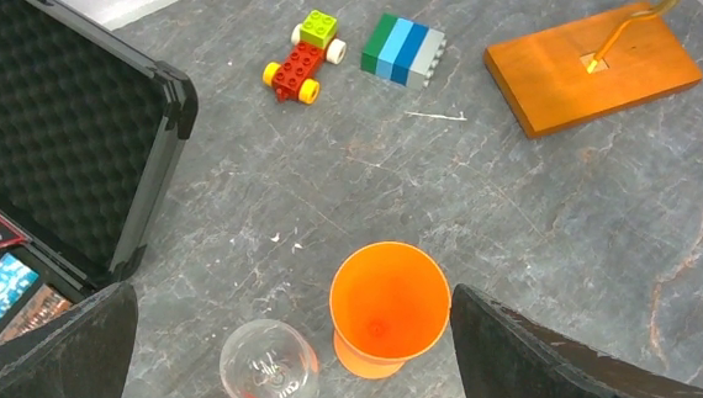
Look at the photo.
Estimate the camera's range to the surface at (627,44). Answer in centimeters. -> 65.3 cm
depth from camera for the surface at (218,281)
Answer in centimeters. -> 53.3 cm
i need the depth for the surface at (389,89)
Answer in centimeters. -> 63.8 cm
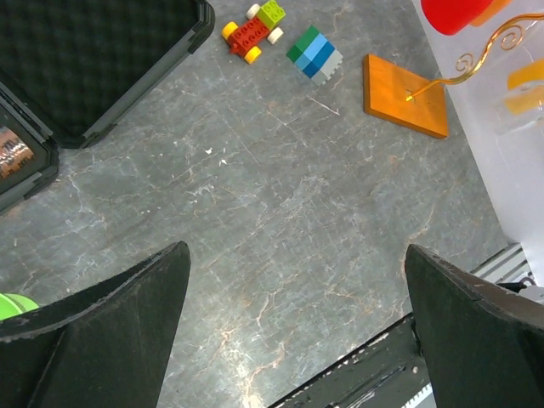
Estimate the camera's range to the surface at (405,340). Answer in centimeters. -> 59.6 cm
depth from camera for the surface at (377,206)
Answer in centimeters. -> 63.8 cm
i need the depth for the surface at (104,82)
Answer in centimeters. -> 39.4 cm
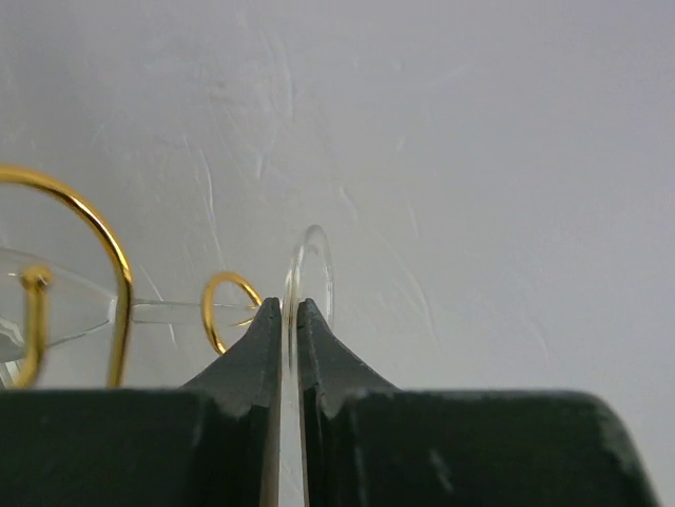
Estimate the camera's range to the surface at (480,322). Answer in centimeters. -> 31.3 cm
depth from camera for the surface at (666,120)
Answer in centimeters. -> 26.3 cm
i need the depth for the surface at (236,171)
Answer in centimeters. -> 33.1 cm
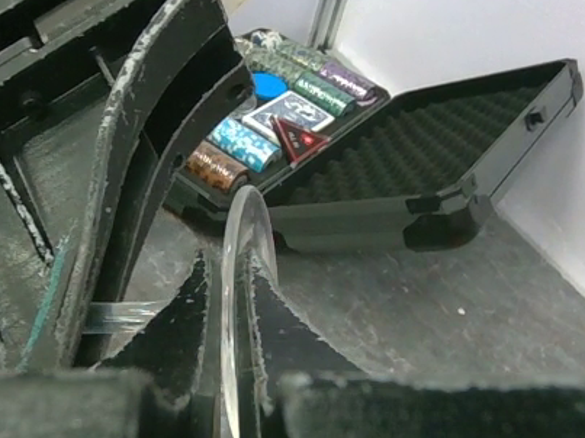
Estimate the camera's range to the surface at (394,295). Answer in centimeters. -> 61.3 cm
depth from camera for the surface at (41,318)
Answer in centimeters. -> 15.6 cm
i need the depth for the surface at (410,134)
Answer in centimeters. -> 68.3 cm
